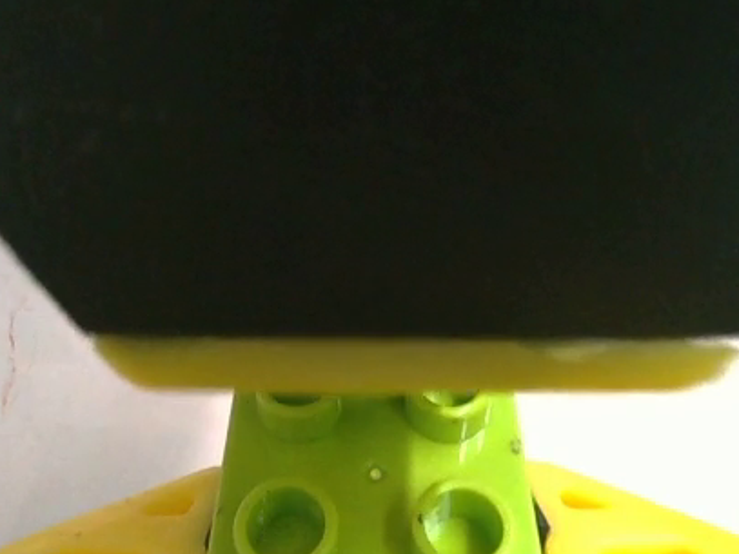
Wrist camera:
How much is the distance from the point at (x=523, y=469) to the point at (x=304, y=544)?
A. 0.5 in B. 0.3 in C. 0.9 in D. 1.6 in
C.
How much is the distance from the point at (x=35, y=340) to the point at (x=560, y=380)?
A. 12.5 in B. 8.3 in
B.
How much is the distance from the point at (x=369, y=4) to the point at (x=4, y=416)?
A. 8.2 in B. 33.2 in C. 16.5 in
A.
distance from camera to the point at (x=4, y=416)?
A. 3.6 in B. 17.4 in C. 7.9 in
C.
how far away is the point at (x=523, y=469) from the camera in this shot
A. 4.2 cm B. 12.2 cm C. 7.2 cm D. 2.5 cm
C.
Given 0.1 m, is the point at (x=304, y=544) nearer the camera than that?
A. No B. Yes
B.
